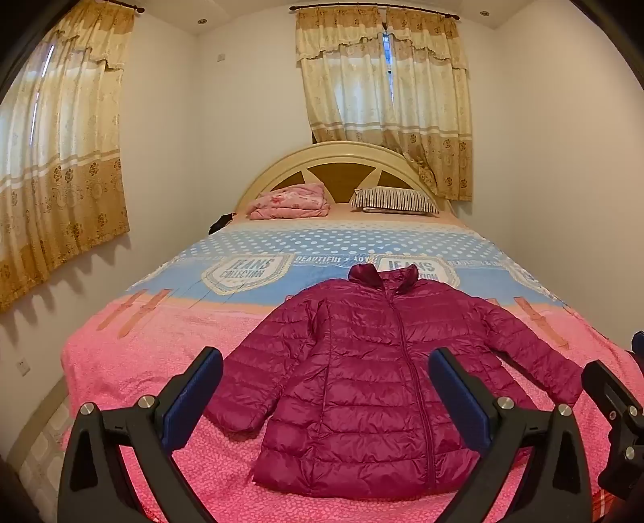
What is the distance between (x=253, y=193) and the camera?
194.3 cm

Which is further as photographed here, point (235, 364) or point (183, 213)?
point (183, 213)

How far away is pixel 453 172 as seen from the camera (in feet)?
5.44

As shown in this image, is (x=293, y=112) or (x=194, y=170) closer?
(x=293, y=112)

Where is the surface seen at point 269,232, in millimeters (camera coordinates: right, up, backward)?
(-281, 231, -1259)

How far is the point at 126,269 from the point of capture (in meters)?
1.32

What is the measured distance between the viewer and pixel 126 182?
1.20 meters

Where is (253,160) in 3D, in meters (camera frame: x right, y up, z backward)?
(-0.590, 0.978, -1.869)

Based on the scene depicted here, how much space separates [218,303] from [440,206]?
5.944 feet

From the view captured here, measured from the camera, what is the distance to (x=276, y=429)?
28.3 centimetres

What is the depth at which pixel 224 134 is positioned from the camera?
178.5cm

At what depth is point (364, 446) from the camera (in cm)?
26.0

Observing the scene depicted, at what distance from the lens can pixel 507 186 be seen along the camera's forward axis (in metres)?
1.64

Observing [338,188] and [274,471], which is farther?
[338,188]

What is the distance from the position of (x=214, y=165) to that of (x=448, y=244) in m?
1.96

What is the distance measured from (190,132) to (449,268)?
2330 mm

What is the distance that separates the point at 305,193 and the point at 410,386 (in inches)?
61.88
